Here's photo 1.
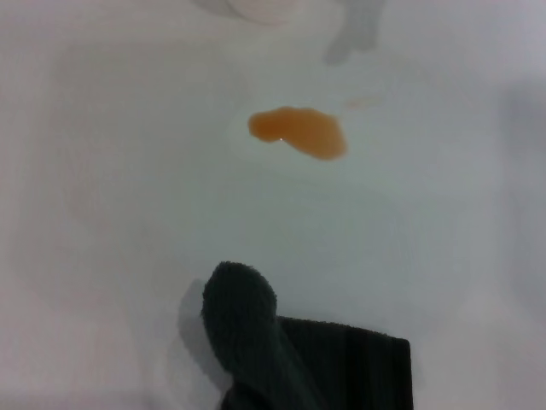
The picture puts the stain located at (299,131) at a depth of 288mm.
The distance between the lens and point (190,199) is 256mm.
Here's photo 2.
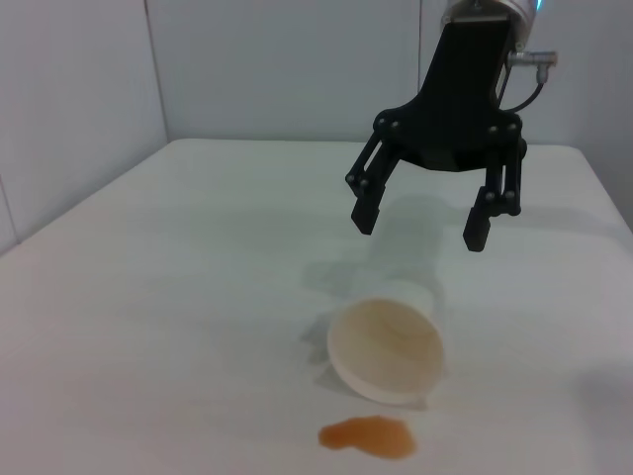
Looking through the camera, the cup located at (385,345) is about 413mm away.
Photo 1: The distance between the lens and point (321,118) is 296mm.
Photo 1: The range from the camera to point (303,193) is 271mm.
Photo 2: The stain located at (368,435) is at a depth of 351mm.
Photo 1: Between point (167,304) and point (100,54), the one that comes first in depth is point (167,304).
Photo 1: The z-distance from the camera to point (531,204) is 300mm.
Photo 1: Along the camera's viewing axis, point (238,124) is 282mm out.
